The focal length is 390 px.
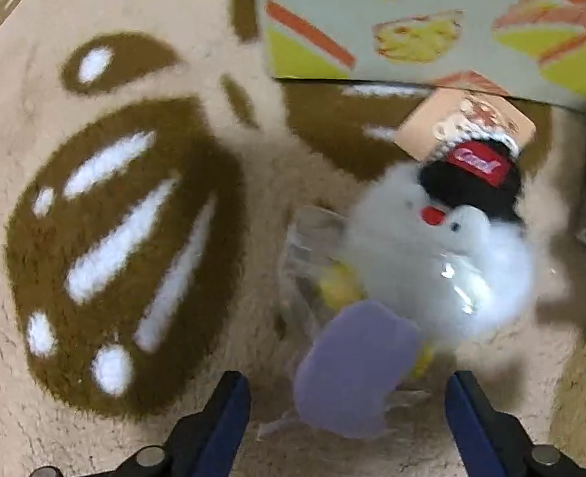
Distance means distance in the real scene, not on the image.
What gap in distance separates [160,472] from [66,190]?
11.7 centimetres

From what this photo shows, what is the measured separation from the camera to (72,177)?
14.1cm

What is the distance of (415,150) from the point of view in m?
0.137

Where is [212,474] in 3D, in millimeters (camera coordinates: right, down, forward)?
(-20, 53, 77)

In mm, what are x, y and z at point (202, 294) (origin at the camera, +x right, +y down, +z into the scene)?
(-31, 19, 132)

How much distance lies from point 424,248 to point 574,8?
0.298 feet

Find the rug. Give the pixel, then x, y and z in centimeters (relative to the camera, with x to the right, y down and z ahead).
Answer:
(36, 422), at (-10.9, 7.0, 12.3)

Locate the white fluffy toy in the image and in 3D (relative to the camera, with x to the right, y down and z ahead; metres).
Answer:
[437, 262], at (0.038, 0.006, 0.098)

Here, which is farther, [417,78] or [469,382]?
[417,78]

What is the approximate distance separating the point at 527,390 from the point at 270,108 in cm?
14.1

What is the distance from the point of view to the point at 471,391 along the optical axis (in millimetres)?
88

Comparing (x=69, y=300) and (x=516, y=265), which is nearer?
(x=516, y=265)

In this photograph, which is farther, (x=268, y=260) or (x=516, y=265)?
(x=268, y=260)

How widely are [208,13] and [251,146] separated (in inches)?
2.85

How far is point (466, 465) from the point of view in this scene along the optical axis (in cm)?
8.0

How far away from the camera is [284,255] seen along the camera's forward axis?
5.18 inches

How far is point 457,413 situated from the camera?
91mm

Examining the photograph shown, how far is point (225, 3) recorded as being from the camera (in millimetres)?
153

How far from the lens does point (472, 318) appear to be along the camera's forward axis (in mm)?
97
